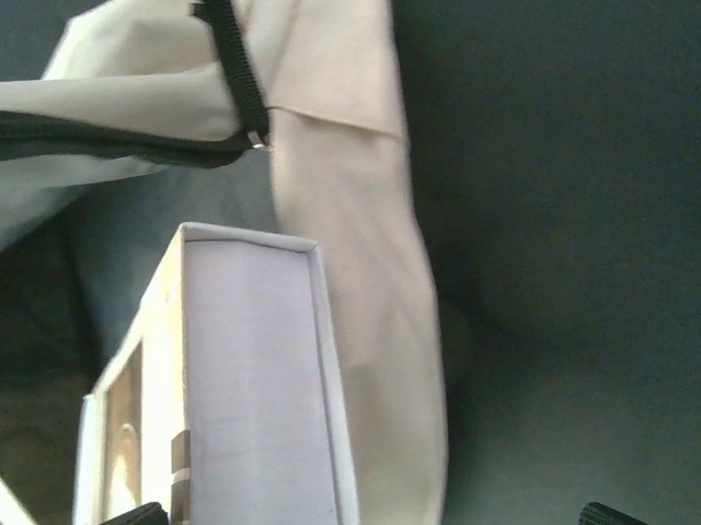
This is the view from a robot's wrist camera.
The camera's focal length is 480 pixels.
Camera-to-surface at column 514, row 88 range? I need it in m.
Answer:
About 0.230 m.
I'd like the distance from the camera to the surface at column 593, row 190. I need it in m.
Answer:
It's about 0.209 m away.
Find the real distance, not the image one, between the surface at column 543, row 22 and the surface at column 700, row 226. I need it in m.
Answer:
The distance is about 0.119 m.
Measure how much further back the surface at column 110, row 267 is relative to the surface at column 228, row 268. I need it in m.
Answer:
Looks like 0.239 m.
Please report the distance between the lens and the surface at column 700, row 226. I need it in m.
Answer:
I'd estimate 0.188 m.
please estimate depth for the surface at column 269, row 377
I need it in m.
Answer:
It's about 0.123 m away.
